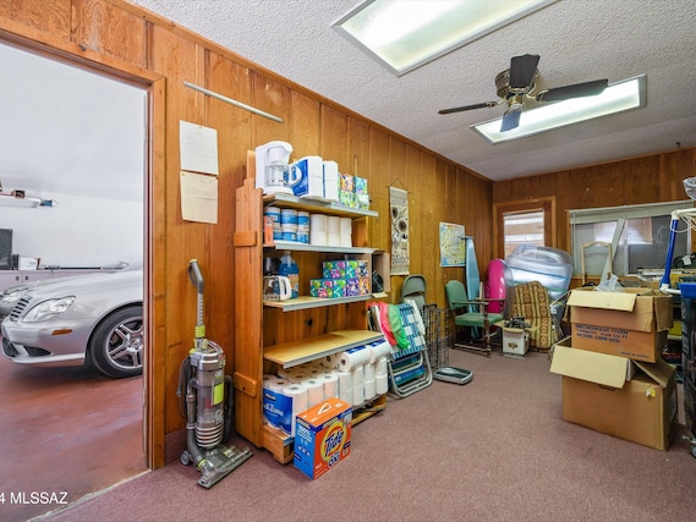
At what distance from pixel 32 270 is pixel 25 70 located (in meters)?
4.93

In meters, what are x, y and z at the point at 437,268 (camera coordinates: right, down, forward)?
(1.14, 0.09, 4.06)

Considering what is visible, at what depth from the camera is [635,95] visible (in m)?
2.68

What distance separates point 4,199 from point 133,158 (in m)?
3.26

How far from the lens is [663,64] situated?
218cm

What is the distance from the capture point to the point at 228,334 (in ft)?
6.79

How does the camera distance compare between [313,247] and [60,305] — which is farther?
[60,305]

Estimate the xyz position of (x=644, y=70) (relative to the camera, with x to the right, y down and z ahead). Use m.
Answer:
(2.13, -1.37, 2.26)

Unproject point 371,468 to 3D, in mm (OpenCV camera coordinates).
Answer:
(128, 1126, 1729)

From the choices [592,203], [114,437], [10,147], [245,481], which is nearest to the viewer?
[245,481]

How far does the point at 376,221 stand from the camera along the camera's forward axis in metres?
3.20

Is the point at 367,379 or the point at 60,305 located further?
the point at 60,305

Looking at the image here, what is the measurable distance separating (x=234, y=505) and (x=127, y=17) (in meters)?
2.49

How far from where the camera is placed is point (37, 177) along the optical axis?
16.4ft

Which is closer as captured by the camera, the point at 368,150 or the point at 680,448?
the point at 680,448

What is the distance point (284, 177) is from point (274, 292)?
69 cm

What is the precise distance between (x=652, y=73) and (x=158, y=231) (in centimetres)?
353

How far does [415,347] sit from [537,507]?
5.01 feet

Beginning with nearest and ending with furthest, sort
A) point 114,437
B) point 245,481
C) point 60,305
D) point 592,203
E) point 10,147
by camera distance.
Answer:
point 245,481 → point 114,437 → point 60,305 → point 10,147 → point 592,203

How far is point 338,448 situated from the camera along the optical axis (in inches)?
70.1

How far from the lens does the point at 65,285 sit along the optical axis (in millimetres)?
2908

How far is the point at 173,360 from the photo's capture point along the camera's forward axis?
1.83m

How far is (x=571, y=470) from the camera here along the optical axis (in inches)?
66.9
